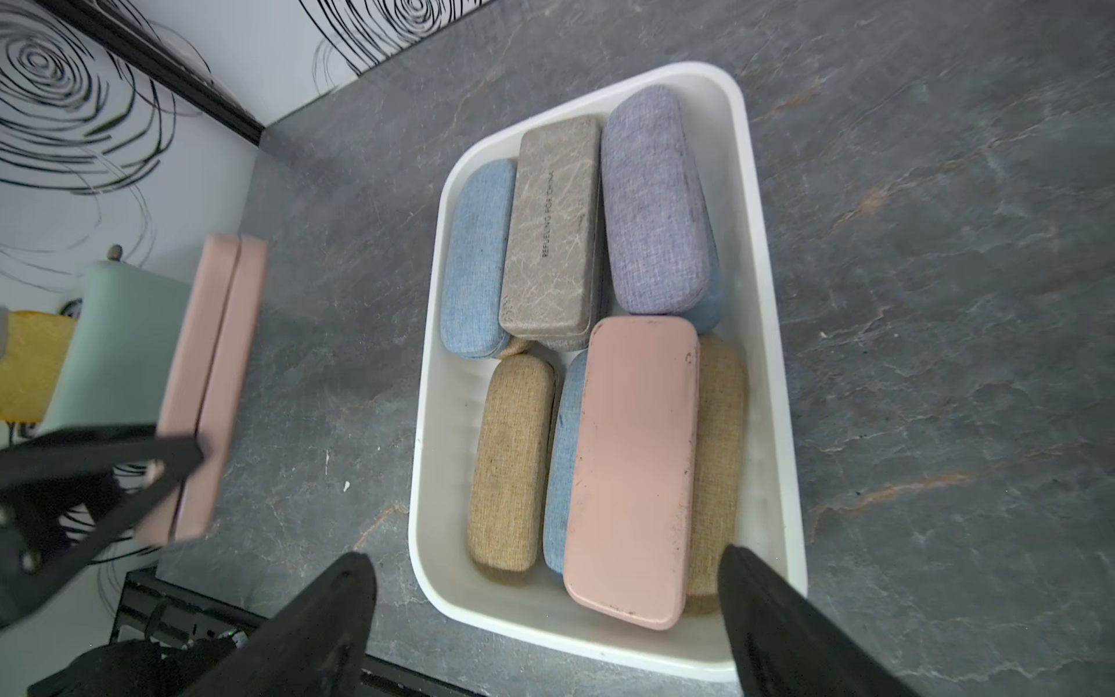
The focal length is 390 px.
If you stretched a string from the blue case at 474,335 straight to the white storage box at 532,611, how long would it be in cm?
A straight line from the blue case at 474,335 to the white storage box at 532,611 would be 18.0cm long.
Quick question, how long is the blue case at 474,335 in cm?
The span of the blue case at 474,335 along its longest direction is 15.3cm.
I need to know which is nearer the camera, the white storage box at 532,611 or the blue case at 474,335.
Looking at the white storage box at 532,611 and the blue case at 474,335, the camera sits closer to the white storage box.
